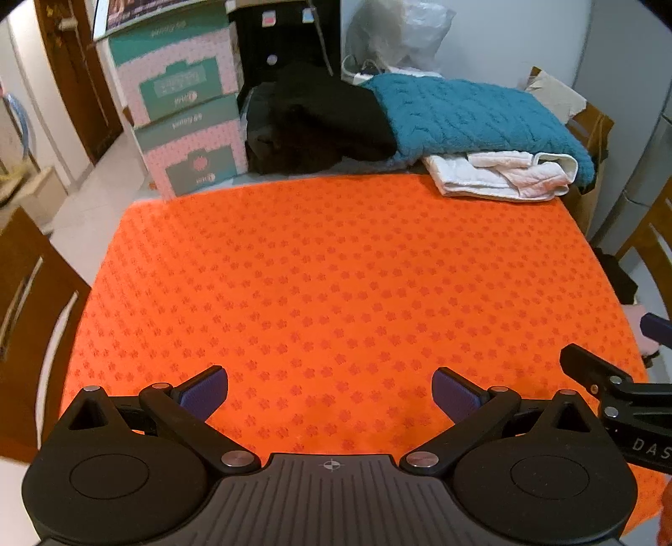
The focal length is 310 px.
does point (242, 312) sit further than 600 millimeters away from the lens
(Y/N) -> N.
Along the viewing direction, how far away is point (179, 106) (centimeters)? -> I'd estimate 34.7 centimeters.
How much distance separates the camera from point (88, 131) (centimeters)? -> 190.7 centimeters.
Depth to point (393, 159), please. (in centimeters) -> It's roughly 45.6 centimeters from the lens.
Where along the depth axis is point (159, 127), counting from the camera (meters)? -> Depth: 0.358 meters.
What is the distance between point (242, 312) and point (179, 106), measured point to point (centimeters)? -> I get 30.7 centimeters.
